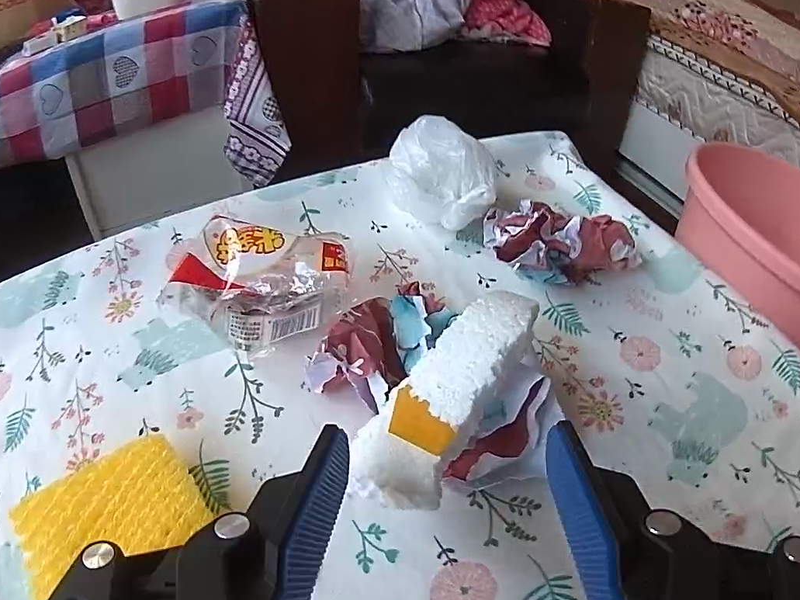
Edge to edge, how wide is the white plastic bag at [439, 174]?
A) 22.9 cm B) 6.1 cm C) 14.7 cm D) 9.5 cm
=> B
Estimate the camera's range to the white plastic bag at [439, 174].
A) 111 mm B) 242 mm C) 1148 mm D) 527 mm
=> B
